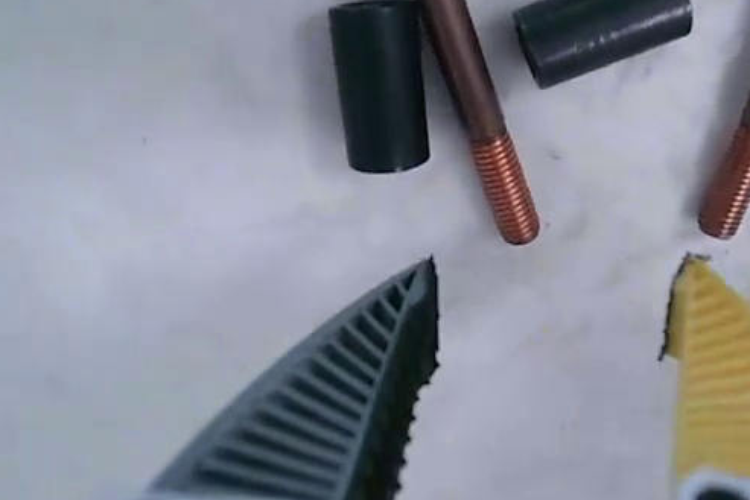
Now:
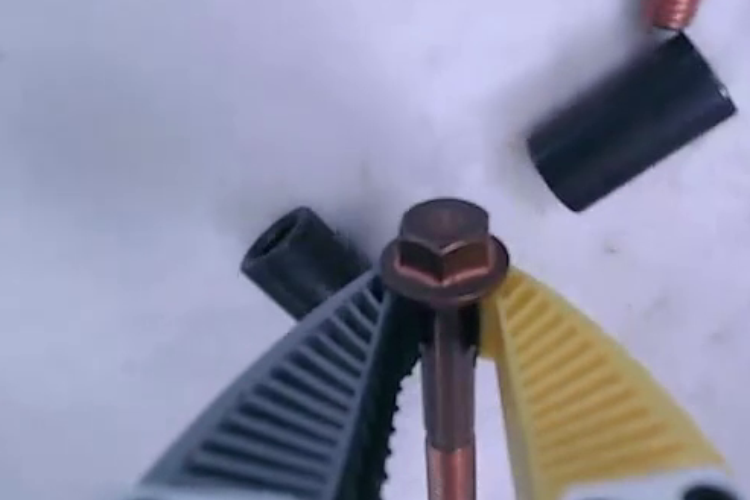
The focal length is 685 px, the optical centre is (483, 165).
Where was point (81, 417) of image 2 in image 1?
out of view
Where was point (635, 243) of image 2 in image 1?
[572, 156]
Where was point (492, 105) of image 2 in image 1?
out of view
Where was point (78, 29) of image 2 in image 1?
out of view
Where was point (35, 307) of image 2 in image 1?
out of view
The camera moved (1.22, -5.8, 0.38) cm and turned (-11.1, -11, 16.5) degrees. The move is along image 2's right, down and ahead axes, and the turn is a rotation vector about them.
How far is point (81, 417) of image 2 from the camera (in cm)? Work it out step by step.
In image 1: out of view, so can't triangulate
Depth ≈ 16.3 cm
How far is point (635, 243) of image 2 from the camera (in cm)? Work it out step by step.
In image 1: (572, 156)
Lens distortion: small
Without the rotation = (572, 156) rotated by (11.1, 11, -16.5) degrees = (687, -28)
Shift in y = -28 - 243 = -271 px
Pixels from centre = -28 - 165 = -193 px
Depth = (focal length * move down - pixels from centre * move ahead) / shift = (685 * (-5.8) - (-193) * 0.38) / (-271) = (-3973 - (-73.34)) / (-271) = -3899.66 / (-271) = 14.4 cm
